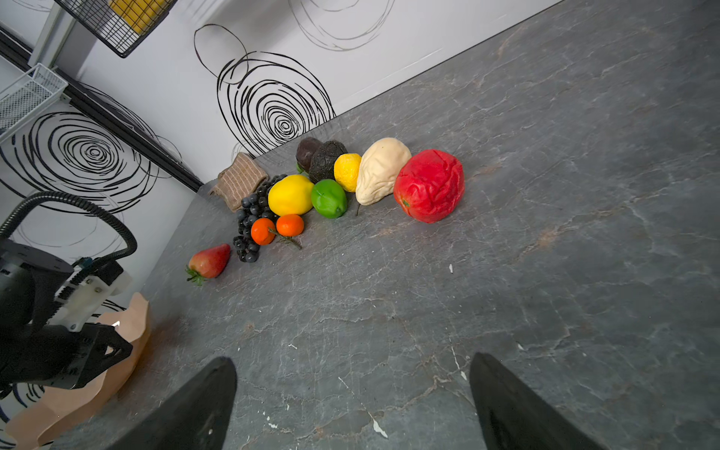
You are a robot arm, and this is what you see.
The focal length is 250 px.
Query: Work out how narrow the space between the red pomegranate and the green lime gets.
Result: about 10.5 centimetres
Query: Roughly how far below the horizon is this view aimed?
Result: about 44 degrees
